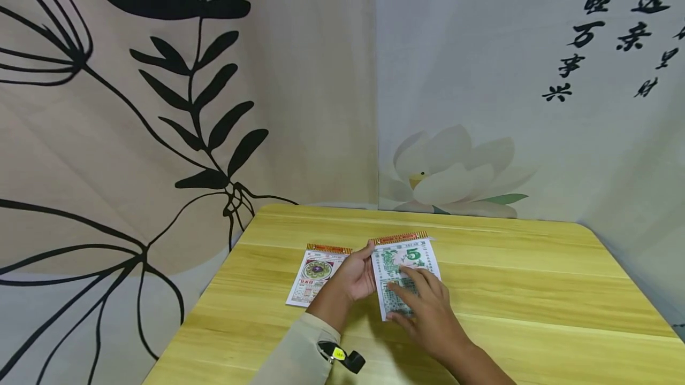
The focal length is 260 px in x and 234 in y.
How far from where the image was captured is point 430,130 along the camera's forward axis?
24.36 inches

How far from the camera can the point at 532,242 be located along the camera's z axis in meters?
0.685

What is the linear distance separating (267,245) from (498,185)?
2.184 feet

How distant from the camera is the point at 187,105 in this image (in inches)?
21.42

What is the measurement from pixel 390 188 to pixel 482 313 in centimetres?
40.3

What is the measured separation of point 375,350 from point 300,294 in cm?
20.2

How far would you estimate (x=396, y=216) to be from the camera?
0.817 m

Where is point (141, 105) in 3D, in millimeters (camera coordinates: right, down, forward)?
(-336, -159, 419)

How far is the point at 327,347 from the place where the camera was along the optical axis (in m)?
0.396

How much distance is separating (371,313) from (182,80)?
2.187 feet

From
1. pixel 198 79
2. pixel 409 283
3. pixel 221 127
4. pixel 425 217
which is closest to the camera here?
pixel 409 283

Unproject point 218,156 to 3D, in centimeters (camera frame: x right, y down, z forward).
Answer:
(-32.2, -10.1, 64.3)

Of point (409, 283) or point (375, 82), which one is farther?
point (375, 82)

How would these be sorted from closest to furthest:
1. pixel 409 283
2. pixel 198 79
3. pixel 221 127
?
pixel 409 283 → pixel 198 79 → pixel 221 127

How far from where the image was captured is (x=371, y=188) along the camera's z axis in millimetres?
768

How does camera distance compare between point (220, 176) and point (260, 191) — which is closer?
point (220, 176)

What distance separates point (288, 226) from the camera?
781mm

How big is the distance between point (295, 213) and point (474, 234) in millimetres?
545

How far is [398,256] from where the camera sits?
51.4 cm

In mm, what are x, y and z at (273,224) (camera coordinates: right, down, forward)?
(-226, 108, 789)

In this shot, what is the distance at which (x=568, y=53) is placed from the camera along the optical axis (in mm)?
470

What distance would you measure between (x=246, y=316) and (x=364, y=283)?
28.3 cm

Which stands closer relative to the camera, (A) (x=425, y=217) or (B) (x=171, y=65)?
(B) (x=171, y=65)
